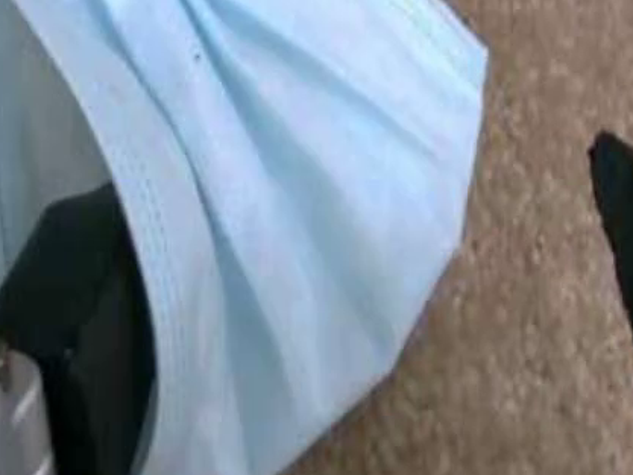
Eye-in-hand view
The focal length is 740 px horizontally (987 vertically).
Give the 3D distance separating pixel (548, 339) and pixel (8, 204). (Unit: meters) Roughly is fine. ~0.11 meters
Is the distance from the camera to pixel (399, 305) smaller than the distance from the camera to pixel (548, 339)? yes
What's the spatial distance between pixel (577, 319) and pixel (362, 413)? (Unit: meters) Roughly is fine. ~0.06 meters
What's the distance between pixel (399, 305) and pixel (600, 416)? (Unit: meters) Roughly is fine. ~0.06 meters
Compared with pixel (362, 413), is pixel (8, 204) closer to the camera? yes
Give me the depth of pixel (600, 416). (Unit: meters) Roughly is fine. ~0.16 meters
